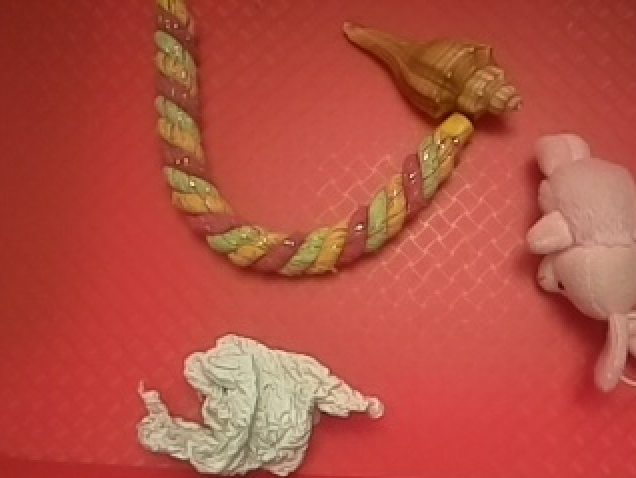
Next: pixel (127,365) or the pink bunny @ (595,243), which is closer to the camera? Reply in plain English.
The pink bunny @ (595,243), I think.
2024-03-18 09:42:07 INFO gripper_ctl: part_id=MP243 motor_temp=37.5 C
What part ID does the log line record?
MP243
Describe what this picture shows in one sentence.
Seen from above, a red surface holds a brownish seashell next to the end of a curved striped rope, with a pink soft toy partly in view at the right and a wrinkled whitish bundle below.
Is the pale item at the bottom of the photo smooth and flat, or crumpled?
Crumpled
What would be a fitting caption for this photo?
A spiral seashell, a twisted multicoloured rope, a pink plush toy and a crumpled pale item on a red surface.
